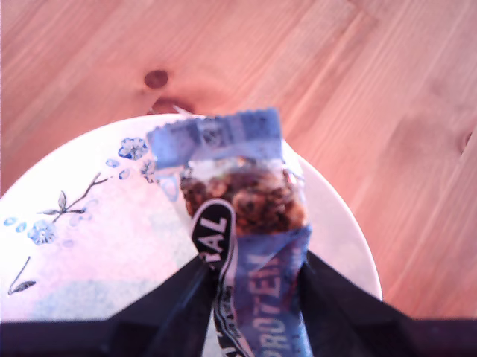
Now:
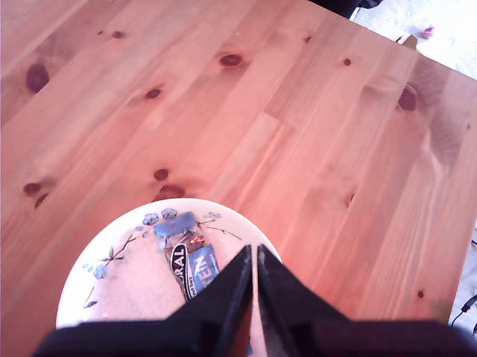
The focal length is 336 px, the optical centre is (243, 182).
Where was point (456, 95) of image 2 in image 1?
out of view
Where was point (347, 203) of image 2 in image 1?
[460, 147]
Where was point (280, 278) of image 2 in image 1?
on the gripper
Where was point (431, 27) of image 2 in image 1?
out of view
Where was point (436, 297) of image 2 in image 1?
out of view
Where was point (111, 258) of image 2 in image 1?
[62, 210]
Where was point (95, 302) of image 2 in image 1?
[33, 283]
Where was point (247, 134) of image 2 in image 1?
[300, 23]
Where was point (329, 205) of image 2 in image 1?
[431, 148]
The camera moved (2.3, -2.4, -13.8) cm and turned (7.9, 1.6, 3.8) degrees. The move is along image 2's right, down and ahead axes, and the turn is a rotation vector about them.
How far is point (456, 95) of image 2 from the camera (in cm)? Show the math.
Same point in image 1: out of view, so can't triangulate
Depth ≈ 43.9 cm
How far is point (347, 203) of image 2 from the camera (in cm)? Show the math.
Same point in image 1: (460, 147)
Lens distortion: small
Corrected for the turn = (460, 147) rotated by (-7.9, -1.6, -3.8) degrees = (444, 180)
Disparity in x = 444 - 347 = 97 px
Pixels from centre = 444 - 243 = 201 px
Depth = (focal length * move right - pixels from centre * move ahead) / disparity = (336 * 2.3 - 201 * (-13.8)) / 97 = (772.8 - (-2773.8)) / 97 = 3546.6 / 97 = 36.6 cm
